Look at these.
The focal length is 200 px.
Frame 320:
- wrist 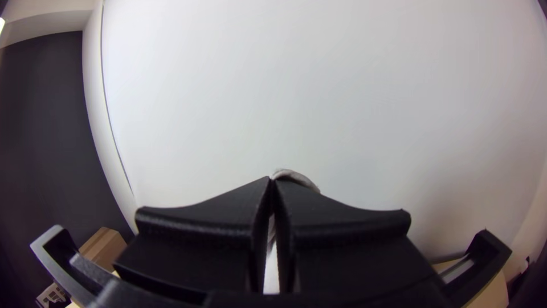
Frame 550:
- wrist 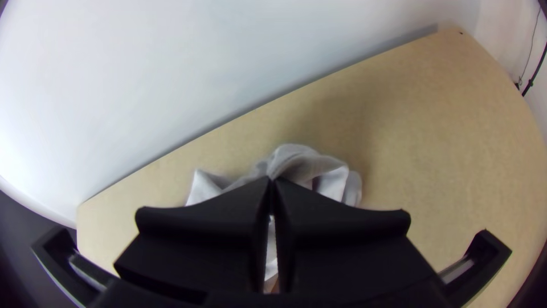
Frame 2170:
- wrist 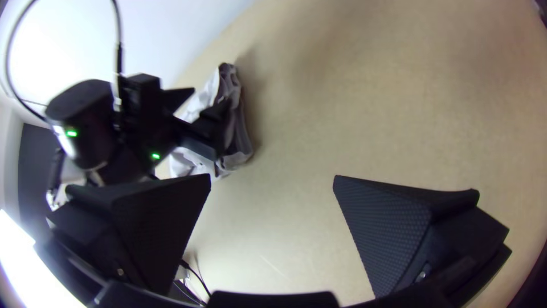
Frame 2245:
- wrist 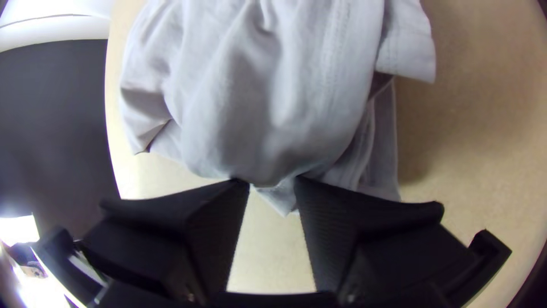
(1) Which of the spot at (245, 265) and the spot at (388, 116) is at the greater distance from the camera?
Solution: the spot at (245, 265)
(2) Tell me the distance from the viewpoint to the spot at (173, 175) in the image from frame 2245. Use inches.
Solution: about 9.0 inches
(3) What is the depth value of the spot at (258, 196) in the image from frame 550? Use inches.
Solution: about 2.7 inches
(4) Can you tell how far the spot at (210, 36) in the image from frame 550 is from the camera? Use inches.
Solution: about 7.9 inches
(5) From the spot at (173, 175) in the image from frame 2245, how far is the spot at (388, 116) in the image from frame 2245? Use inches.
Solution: about 9.7 inches
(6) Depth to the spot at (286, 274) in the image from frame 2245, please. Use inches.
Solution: about 6.4 inches
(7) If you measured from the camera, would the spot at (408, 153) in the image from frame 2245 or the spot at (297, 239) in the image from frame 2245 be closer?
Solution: the spot at (408, 153) in the image from frame 2245
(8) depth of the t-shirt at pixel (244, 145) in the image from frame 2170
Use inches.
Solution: about 13.0 inches
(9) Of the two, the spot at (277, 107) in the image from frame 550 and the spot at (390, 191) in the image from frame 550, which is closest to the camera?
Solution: the spot at (390, 191) in the image from frame 550
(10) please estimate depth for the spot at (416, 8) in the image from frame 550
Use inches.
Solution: about 8.3 inches
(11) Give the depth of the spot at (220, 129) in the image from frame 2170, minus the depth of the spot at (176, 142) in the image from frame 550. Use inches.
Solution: -4.3 inches
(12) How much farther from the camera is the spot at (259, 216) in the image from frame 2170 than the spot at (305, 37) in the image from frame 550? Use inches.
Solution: 2.2 inches
